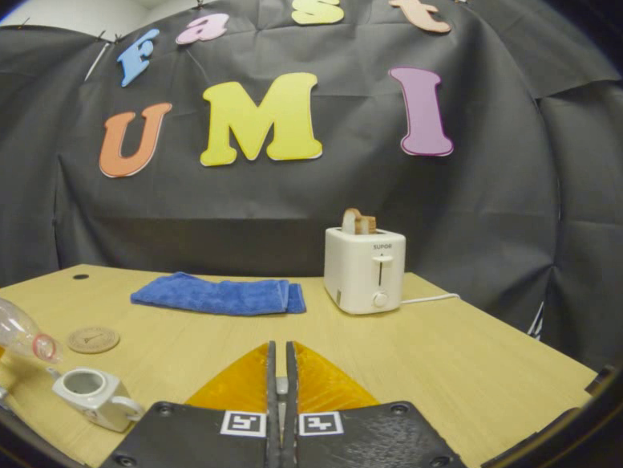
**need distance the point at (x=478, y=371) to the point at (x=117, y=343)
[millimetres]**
523 mm.

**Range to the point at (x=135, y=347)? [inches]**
11.7 in.

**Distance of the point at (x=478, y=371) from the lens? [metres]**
0.243 m.

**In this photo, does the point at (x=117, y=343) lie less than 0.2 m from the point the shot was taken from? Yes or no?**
No.

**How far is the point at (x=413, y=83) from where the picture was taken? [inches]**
23.5 in.

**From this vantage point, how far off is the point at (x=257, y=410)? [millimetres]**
69 mm.

